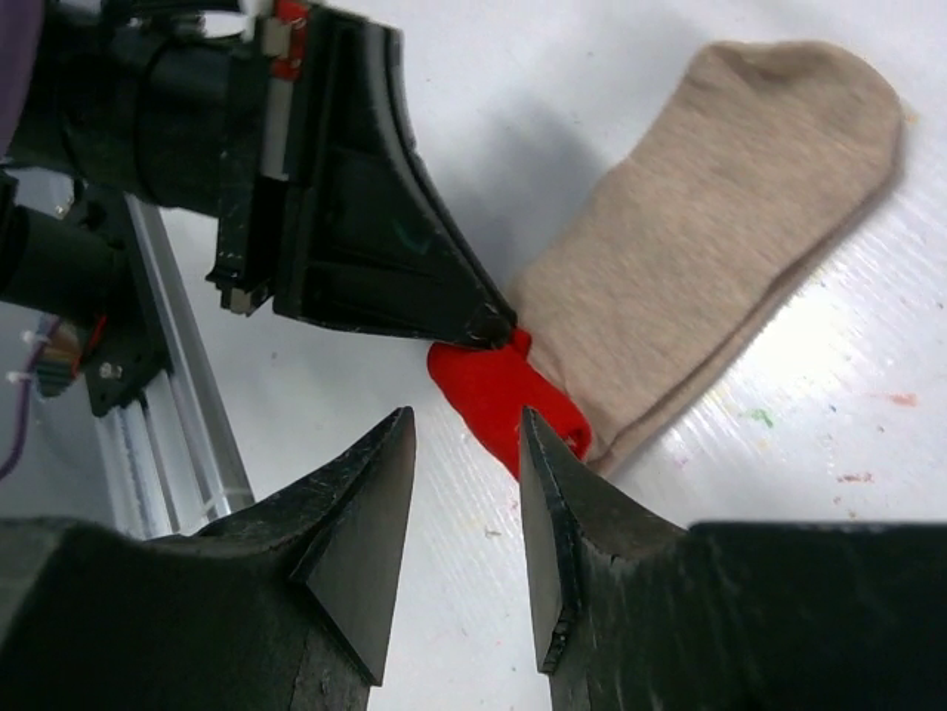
Please tell me how long the beige fabric is. In cm, please. -> 15.0 cm.
What is the depth value of the beige fabric (cm)? -> 20.4 cm.
From where this photo was taken, how far away is the red cuff (cm)? -> 21.6 cm.
